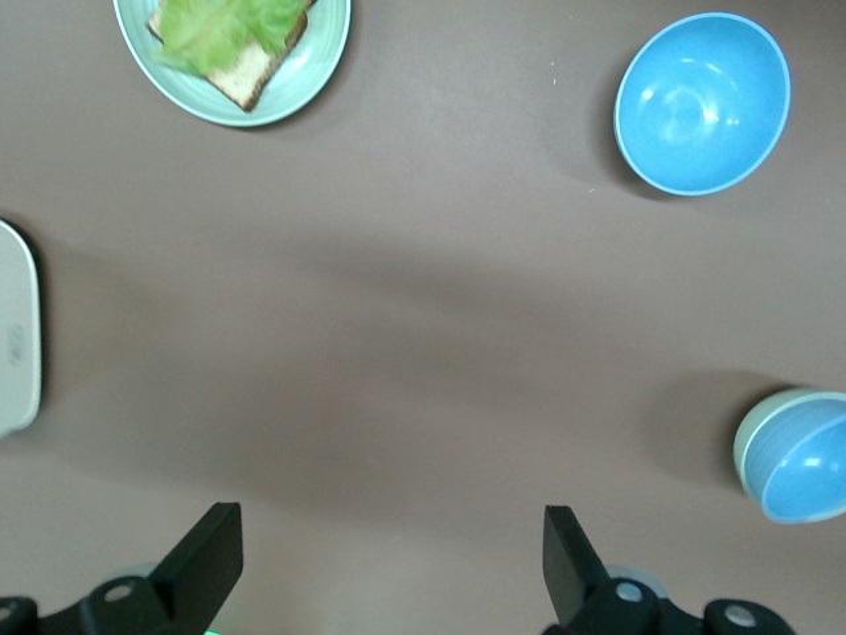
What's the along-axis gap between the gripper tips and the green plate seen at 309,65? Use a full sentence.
Projected onto the approach axis, the distance from the fingertips to the green plate seen at 309,65 comes to 0.307 metres.
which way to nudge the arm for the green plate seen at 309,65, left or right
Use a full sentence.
Aligning the TCP with the green plate seen at 309,65 requires a shift to the left.
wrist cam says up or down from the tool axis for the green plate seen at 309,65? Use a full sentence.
To aim directly at the green plate seen at 309,65, the end effector must shift, in its own camera frame, up.
